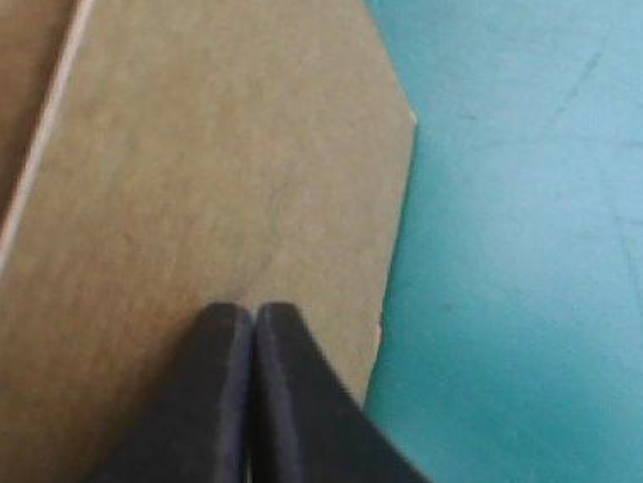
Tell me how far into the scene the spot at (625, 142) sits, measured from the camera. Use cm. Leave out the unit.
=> 23.7
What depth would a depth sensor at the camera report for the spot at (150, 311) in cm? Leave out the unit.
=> 10.8
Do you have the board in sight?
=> Yes.
